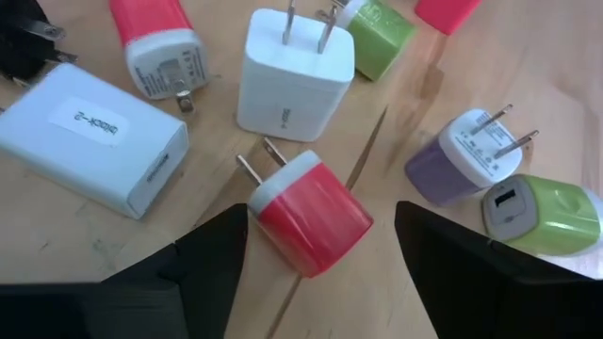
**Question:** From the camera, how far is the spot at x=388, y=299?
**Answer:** 12.2cm

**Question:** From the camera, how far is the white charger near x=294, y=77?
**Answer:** 10.8cm

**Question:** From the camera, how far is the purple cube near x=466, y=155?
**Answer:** 11.8cm

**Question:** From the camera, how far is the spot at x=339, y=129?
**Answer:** 15.1cm

